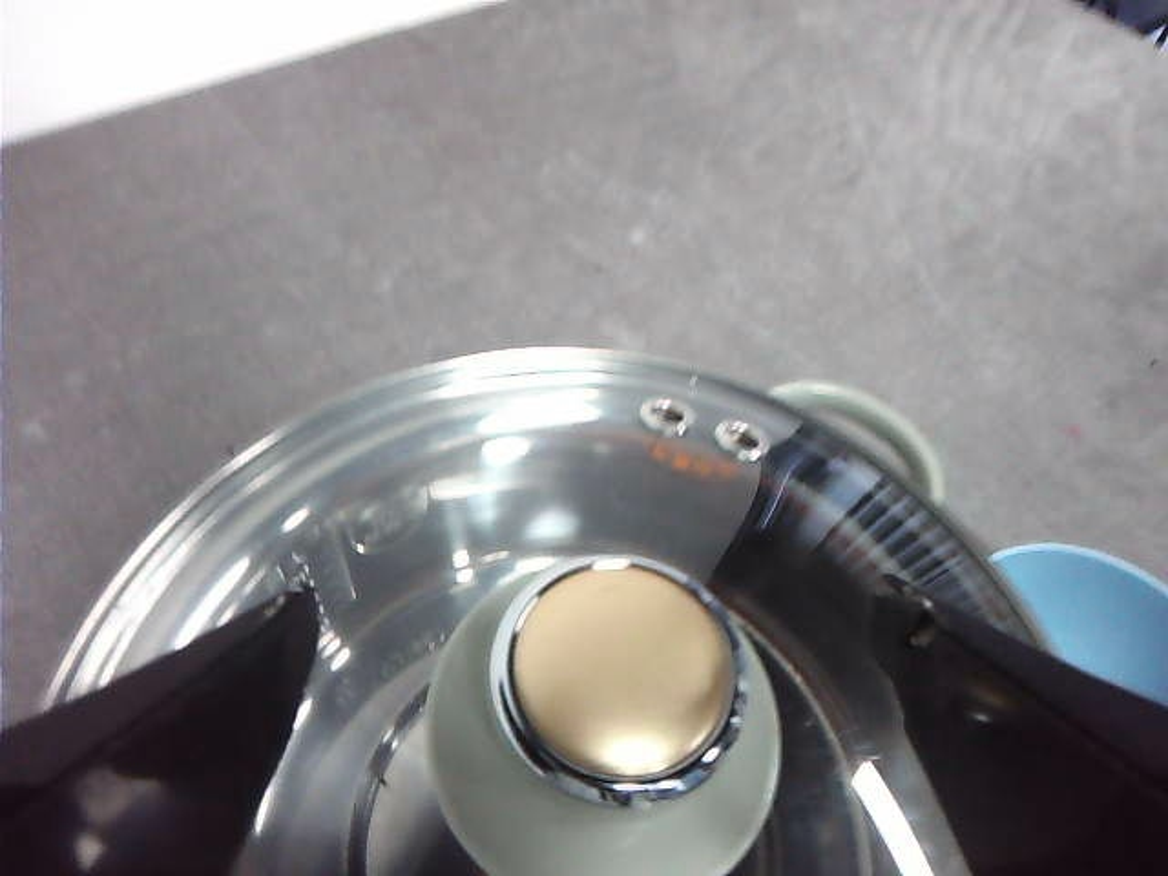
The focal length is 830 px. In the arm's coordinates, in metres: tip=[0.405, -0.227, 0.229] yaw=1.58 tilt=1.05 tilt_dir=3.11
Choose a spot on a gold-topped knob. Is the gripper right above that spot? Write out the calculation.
Gold-topped knob: at (623, 683)
Going straight down, the gripper lands at: (590, 658)
Gap right in the image ~ 0.005 m
Gap up in the image ~ -0.004 m
Image right, in the arm's axes = (cos(yaw), sin(yaw)) = (cos(1.58), sin(1.58)) = (-0.009, 1.000)
Image up, in the arm's axes = (-sin(yaw), cos(yaw)) = (-1.000, -0.009)
Move = gap right * image right + gap up * image up = 0.005 * (-0.009, 1.000) + (-0.004) * (-1.000, -0.009) = (0.004, 0.005) m
New position = tip + move = (0.405, -0.227) + (0.004, 0.005) = (0.409, -0.222) m
Distance to move = sqrt(0.004**2 + 0.005**2) = 0.006 m
Lined up (within 0.02 m)? 0.006 < 0.02, so yes
